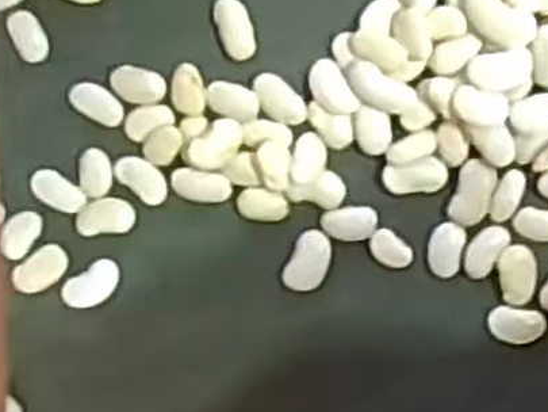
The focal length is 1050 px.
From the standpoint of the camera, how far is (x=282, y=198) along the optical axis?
1.242 feet

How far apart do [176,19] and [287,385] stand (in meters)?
0.140

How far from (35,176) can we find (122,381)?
8.2 centimetres

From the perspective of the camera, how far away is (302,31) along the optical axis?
368mm

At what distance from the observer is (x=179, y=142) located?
377 millimetres

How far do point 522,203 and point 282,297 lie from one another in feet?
0.308

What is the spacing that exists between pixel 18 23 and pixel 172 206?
86 mm

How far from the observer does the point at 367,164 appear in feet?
1.226

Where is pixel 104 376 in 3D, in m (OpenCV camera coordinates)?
(-0.063, 0.063, 0.397)

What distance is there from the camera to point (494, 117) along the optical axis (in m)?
0.356

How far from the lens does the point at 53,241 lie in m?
0.390

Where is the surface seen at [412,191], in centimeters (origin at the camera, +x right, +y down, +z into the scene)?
(4.9, -0.5, 37.3)

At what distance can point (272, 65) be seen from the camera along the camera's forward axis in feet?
1.218

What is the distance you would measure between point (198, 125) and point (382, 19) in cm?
7.6

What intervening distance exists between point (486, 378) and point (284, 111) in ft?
0.402

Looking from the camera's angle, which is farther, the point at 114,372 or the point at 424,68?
the point at 114,372

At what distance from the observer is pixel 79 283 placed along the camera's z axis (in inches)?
15.42

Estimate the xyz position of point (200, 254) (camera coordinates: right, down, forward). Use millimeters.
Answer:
(-27, 18, 389)

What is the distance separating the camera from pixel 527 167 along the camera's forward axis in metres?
0.366
